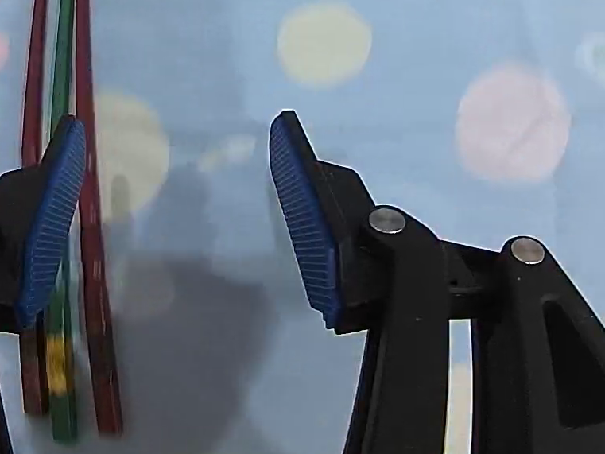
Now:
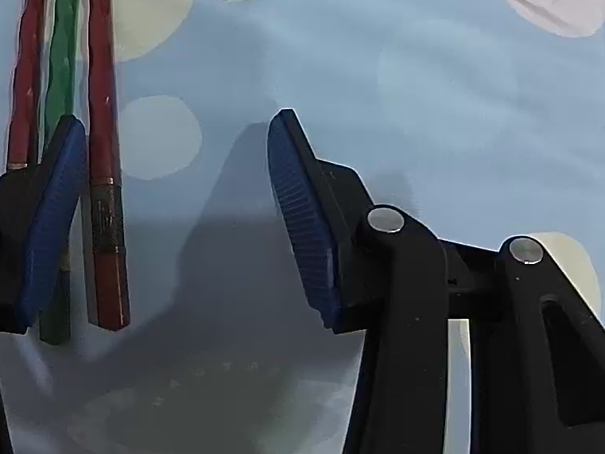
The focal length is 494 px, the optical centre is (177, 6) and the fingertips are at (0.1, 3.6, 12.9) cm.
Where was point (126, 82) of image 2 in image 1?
[113, 242]
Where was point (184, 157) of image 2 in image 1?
[164, 303]
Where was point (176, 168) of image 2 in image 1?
[158, 311]
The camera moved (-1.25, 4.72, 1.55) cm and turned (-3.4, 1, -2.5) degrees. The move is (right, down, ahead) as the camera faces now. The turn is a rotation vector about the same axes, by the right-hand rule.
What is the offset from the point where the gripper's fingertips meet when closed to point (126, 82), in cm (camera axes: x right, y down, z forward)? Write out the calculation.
Match in image 1: (113, 242)
Lens distortion: too large to triangulate
Depth ≈ 14.0 cm
Right of the camera = (x - centre x) * depth / focal length = (126 - 177) * 14.0 / 494 = -1.4 cm
Down from the camera = (y - centre y) * depth / focal length = (82 - 6) * 14.0 / 494 = 2.2 cm
From the fingertips = (right, down, depth) - fingertips = (-1.4, 2.2, 14.0) - (0.1, 3.6, 12.9) = (-1.5, -1.4, 1.1) cm
Between the fingers? maybe
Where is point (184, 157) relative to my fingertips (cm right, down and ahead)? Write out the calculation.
Match in image 1: (164, 303)
Lens distortion: too large to triangulate
Depth ≈ 12.6 cm
Right of the camera ≈ 0.2 cm
Down from the camera ≈ 4.0 cm
From the fingertips = (right, down, depth) - fingertips = (0.2, 4.0, 12.6) - (0.1, 3.6, 12.9) = (0.1, 0.4, -0.3) cm
Between the fingers? yes
